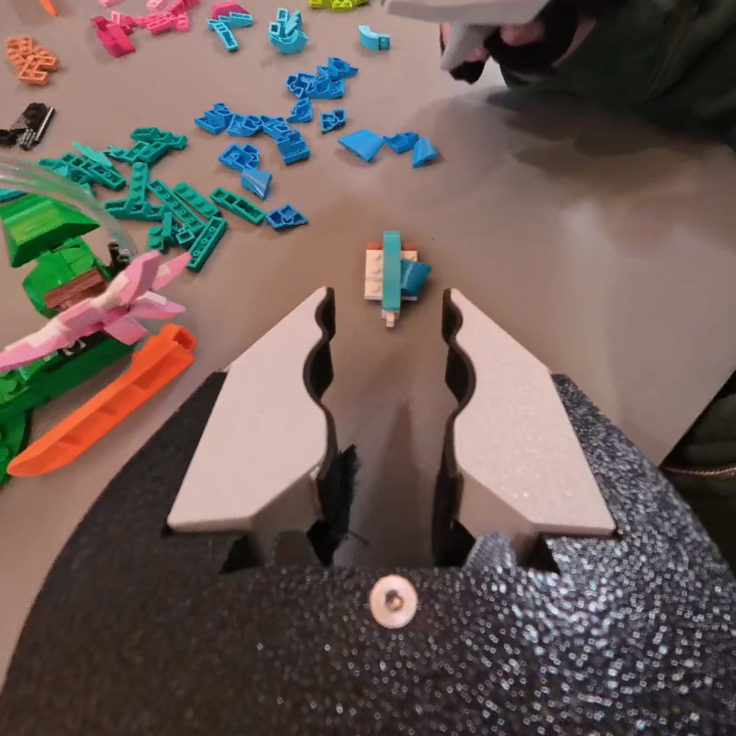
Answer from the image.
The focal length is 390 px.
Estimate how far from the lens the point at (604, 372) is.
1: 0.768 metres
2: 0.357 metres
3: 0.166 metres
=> 3
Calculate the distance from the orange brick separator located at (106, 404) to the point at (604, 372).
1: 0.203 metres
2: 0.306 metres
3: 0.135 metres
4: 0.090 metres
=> 1
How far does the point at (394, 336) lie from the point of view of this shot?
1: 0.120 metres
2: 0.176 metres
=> 2
